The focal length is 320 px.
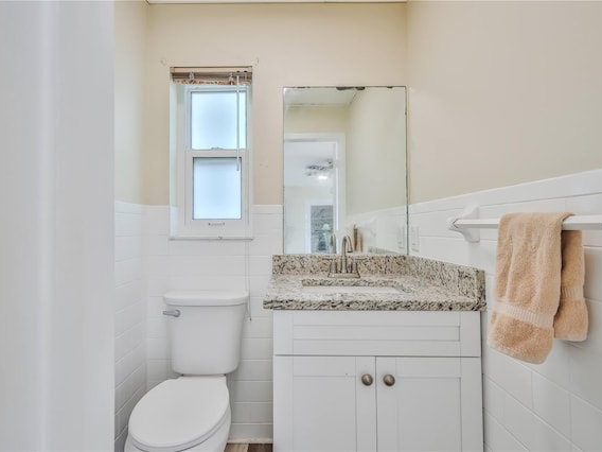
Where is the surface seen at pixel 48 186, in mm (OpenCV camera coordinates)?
(-179, -28, 226)

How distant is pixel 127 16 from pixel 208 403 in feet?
5.88

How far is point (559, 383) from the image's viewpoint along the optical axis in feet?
2.56

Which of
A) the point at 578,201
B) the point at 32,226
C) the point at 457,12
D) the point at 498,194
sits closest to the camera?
the point at 32,226

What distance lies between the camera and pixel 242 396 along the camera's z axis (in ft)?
5.58

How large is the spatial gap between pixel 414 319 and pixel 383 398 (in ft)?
0.95

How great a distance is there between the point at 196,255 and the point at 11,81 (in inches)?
62.6

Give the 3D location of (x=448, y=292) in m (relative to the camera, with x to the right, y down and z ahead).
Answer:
(0.57, 0.26, 1.22)

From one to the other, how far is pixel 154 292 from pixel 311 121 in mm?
1271

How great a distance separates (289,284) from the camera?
1440mm

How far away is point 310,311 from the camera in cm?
113

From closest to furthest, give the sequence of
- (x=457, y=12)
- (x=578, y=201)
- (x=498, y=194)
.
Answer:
(x=578, y=201)
(x=498, y=194)
(x=457, y=12)

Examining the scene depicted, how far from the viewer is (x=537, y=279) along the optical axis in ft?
2.26

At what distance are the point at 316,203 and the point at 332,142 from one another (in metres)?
0.35

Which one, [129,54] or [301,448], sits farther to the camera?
[129,54]

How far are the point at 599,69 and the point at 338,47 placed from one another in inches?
52.3

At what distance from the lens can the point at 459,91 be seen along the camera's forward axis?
3.93ft

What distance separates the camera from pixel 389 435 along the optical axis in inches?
42.9

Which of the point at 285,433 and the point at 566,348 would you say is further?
the point at 285,433

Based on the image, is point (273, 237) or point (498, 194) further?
point (273, 237)

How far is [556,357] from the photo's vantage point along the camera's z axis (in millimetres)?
787

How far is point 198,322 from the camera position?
155cm

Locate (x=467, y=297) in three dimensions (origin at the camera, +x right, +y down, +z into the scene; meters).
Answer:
(0.59, 0.25, 1.12)
